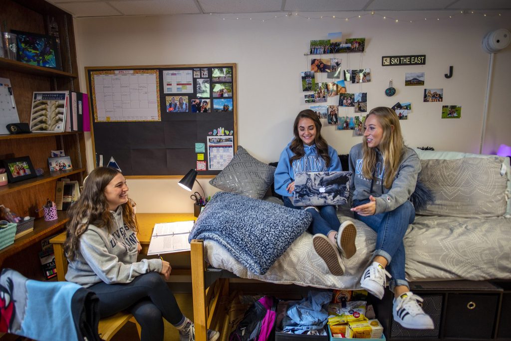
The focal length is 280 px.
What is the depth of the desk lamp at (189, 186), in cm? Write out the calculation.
Opposite edges: (192, 168), (197, 217)
True span ≈ 34.9 cm
Apparent span = sqrt((197 - 192)^2 + (217 - 168)^2) = 49 px
Distance from the camera = focal length * true span / apparent span = 280 * 34.9 / 49 = 199.4 cm
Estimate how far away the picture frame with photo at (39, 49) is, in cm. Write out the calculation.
Opposite edges: (11, 30), (61, 69)
True span ≈ 43.2 cm
Apparent span = sqrt((61 - 11)^2 + (69 - 30)^2) = 63 px
Distance from the camera = focal length * true span / apparent span = 280 * 43.2 / 63 = 192.0 cm
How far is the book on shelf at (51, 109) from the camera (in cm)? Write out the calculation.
Opposite edges: (48, 91), (48, 132)
True span ≈ 30.0 cm
Apparent span = 132 - 91 = 41 px
Distance from the camera = focal length * true span / apparent span = 280 * 30.0 / 41 = 204.9 cm
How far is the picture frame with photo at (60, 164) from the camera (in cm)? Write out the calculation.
Opposite edges: (48, 165), (71, 163)
True span ≈ 18.2 cm
Apparent span = sqrt((71 - 48)^2 + (165 - 163)^2) = 23 px
Distance from the camera = focal length * true span / apparent span = 280 * 18.2 / 23 = 221.6 cm
